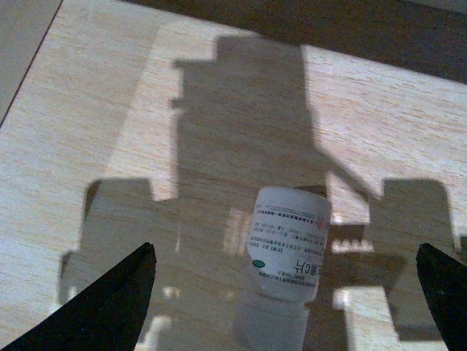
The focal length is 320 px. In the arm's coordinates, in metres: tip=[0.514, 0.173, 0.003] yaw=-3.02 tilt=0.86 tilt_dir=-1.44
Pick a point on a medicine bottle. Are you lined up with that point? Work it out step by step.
Medicine bottle: pixel (286, 261)
Going straight down, the gripper lands at: (280, 259)
Offset right in the image: about 0.002 m
Offset up in the image: about -0.001 m
Image right, in the arm's axes = (cos(yaw), sin(yaw)) = (cos(-3.02), sin(-3.02)) = (-0.993, -0.121)
Image up, in the arm's axes = (-sin(yaw), cos(yaw)) = (0.121, -0.993)
Move = offset right * image right + offset up * image up = 0.002 * (-0.993, -0.121) + (-0.001) * (0.121, -0.993) = (-0.002, 0.001) m
Target = tip + move = (0.514, 0.173) + (-0.002, 0.001) = (0.512, 0.174) m
Length of the move = sqrt((-0.002)^2 + 0.001^2) = 0.002 m
Lined up (within 0.02 m)? 0.002 < 0.02, so yes
